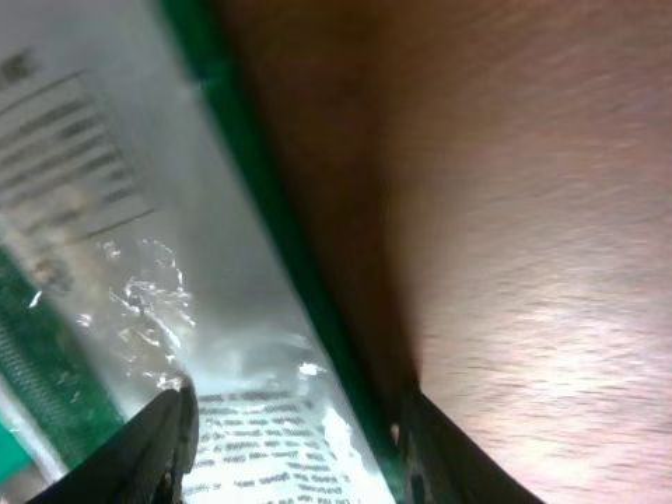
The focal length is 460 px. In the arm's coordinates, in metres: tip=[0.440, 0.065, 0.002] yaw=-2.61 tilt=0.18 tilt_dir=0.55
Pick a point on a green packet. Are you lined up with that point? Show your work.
Green packet: pixel (69, 235)
Spot straight below the gripper: (286, 404)
Offset right in the image ≈ -0.046 m
Offset up in the image ≈ 0.035 m
Image right, in the arm's axes = (cos(yaw), sin(yaw)) = (cos(-2.61), sin(-2.61)) = (-0.862, -0.507)
Image up, in the arm's axes = (-sin(yaw), cos(yaw)) = (0.507, -0.862)
Move = offset right × image right + offset up × image up = -0.046 × (-0.862, -0.507) + 0.035 × (0.507, -0.862) = (0.057, -0.007) m
Goal = tip + move = (0.440, 0.065) + (0.057, -0.007) = (0.497, 0.058) m
Length of the move = √(0.057² + (-0.007)²) = 0.057 m
Lined up (within 0.02 m)? 0.057 ≥ 0.02, so no
